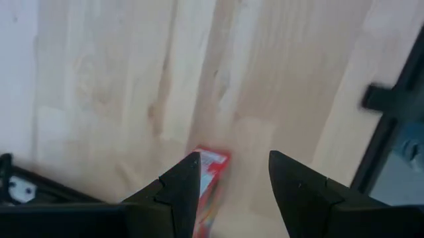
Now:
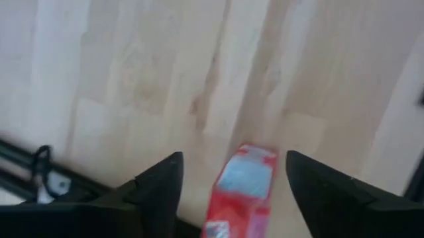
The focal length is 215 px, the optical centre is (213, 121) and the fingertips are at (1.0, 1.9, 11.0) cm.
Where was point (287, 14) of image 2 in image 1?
[233, 16]
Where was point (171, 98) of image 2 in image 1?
[128, 104]
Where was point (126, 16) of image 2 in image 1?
[77, 20]
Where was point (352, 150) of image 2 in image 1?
[299, 151]
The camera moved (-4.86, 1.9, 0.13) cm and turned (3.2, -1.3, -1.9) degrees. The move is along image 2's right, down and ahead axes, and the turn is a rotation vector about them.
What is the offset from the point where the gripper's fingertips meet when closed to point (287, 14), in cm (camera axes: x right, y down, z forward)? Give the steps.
In image 1: (233, 16)
Lens distortion: small
Without the rotation = (233, 16) rotated by (-3.2, 1.3, 1.9) degrees = (241, 31)
Shift in x = 241 - 287 = -46 px
Pixels from centre = 241 - 213 = 28 px
Depth = (focal length * move right - pixels from centre * move ahead) / shift = (215 * (-4.86) - 28 * 0.13) / (-46) = (-1044.9 - 3.64) / (-46) = -1048.54 / (-46) = 22.8 cm
Right of the camera = (x - centre x) * depth / focal length = (287 - 213) * 22.8 / 215 = 7.8 cm
Down from the camera = (y - centre y) * depth / focal length = (14 - 121) * 22.8 / 215 = -11.3 cm
Offset = (right, down, depth) - fingertips = (7.8, -11.3, 22.8) - (1.0, 1.9, 11.0) = (6.8, -13.2, 11.8) cm
Between the fingers? no
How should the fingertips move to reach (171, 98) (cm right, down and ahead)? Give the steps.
In image 1: (128, 104)
Lens distortion: small
Without the rotation = (128, 104) rotated by (-3.2, 1.3, 1.9) degrees = (134, 113)
Shift in x = 134 - 171 = -37 px
Pixels from centre = 134 - 213 = -79 px
Depth = (focal length * move right - pixels from centre * move ahead) / shift = (215 * (-4.86) - (-79) * 0.13) / (-37) = (-1044.9 - (-10.27)) / (-37) = -1034.63 / (-37) = 28.0 cm
Right of the camera = (x - centre x) * depth / focal length = (171 - 213) * 28.0 / 215 = -5.5 cm
Down from the camera = (y - centre y) * depth / focal length = (98 - 121) * 28.0 / 215 = -3.0 cm
Offset = (right, down, depth) - fingertips = (-5.5, -3.0, 28.0) - (1.0, 1.9, 11.0) = (-6.5, -4.9, 17.0) cm
Between the fingers? no
